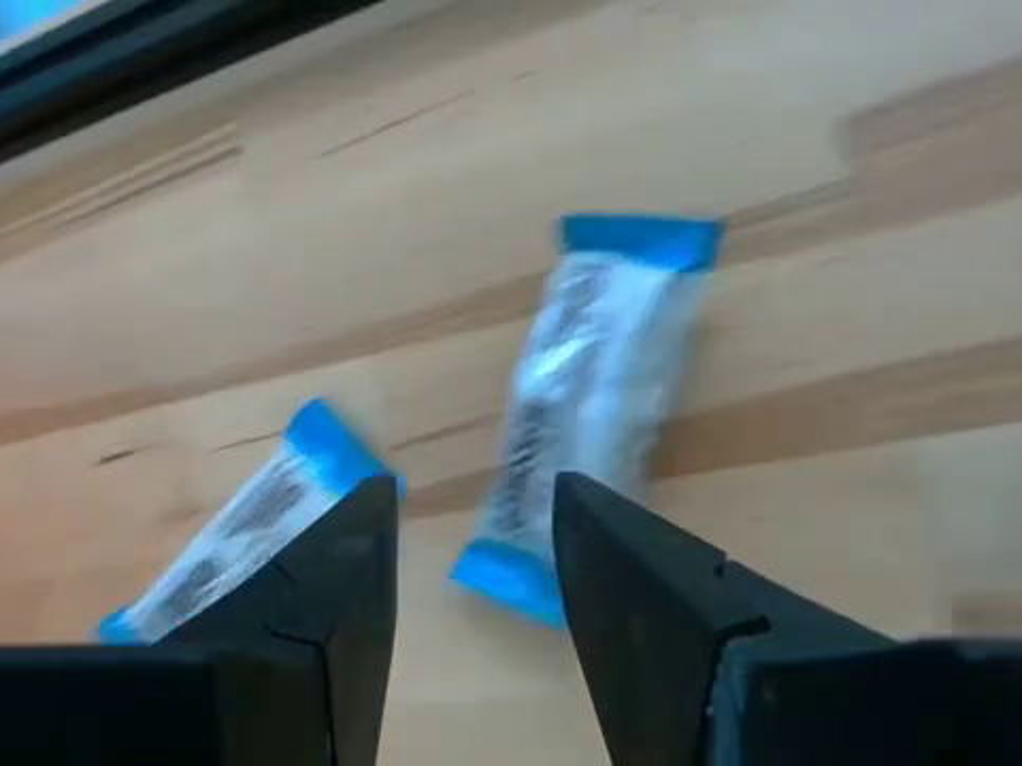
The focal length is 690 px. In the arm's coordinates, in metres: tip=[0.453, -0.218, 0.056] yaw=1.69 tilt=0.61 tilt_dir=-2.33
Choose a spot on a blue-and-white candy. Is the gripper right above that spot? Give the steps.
Blue-and-white candy: pixel (590, 405)
Going straight down, the gripper lands at: (567, 485)
Offset right in the picture ≈ 0.009 m
Offset up in the picture ≈ 0.017 m
Picture right, in the arm's axes = (cos(yaw), sin(yaw)) = (cos(1.69), sin(1.69)) = (-0.119, 0.993)
Picture up, in the arm's axes = (-sin(yaw), cos(yaw)) = (-0.993, -0.119)
Move = offset right * picture right + offset up * picture up = 0.009 * (-0.119, 0.993) + 0.017 * (-0.993, -0.119) = (-0.018, 0.007) m
Goal = tip + move = (0.453, -0.218) + (-0.018, 0.007) = (0.435, -0.211) m
Distance to move = sqrt((-0.018)^2 + 0.007^2) = 0.019 m
Lined up (within 0.02 m)? 0.019 < 0.02, so yes
